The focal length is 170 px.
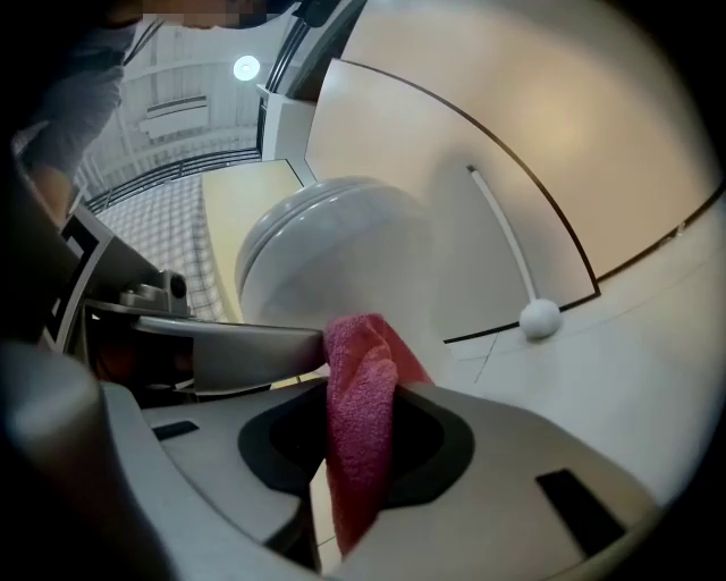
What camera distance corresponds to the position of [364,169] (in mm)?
732

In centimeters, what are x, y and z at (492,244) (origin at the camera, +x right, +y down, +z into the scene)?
(35.9, -12.4, 40.5)

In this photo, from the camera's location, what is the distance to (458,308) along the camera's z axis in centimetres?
55.1

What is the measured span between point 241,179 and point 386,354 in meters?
1.426

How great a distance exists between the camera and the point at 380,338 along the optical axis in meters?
0.102

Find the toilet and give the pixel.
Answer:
(330, 260)

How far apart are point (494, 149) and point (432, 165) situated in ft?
0.667

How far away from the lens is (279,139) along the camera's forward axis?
1371 millimetres

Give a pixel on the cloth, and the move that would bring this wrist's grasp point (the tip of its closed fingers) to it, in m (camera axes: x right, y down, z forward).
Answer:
[360, 421], offset (0.005, 0.011, -0.036)

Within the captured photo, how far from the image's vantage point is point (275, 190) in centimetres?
99.0

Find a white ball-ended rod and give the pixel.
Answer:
(539, 320)

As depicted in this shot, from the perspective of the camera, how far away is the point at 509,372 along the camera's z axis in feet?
0.922

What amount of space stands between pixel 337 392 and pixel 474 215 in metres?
0.549

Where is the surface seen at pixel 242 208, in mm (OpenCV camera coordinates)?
(-728, -483, 842)

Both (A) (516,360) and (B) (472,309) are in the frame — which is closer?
(A) (516,360)

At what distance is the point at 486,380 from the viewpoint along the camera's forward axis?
0.311m

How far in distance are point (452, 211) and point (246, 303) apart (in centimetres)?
57.3

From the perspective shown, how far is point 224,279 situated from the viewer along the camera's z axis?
67.1 cm

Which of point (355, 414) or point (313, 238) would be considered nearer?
point (355, 414)
